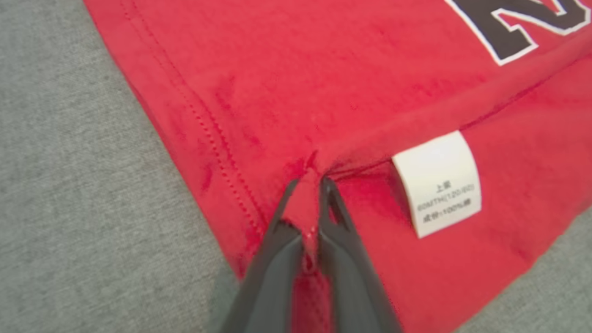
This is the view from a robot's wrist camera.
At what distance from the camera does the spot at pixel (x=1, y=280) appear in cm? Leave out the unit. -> 9
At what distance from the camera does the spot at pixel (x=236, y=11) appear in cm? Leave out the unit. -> 13
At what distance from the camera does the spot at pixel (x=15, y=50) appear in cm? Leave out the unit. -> 12
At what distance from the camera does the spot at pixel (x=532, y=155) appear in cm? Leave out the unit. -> 12
